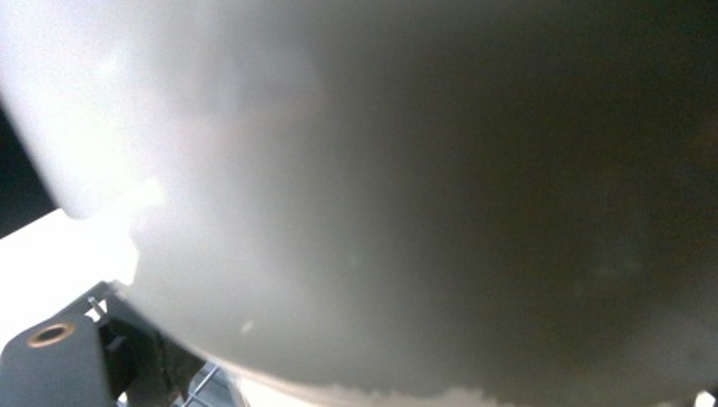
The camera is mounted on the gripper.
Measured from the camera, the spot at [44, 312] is 0.291 m away.
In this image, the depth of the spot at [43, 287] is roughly 0.310 m.
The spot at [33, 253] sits 0.344 m from the camera.
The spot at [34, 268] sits 0.327 m from the camera.
